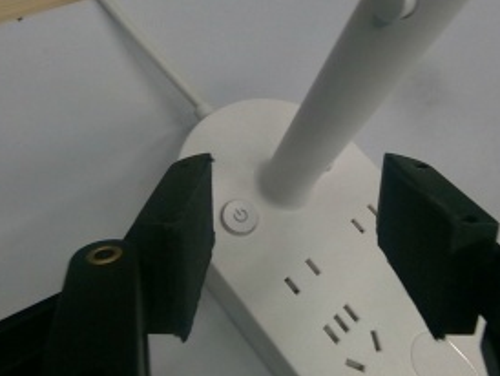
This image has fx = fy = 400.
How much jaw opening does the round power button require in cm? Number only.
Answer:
1.6
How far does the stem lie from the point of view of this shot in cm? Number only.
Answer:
10.8
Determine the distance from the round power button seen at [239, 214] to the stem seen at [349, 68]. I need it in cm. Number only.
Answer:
8.6
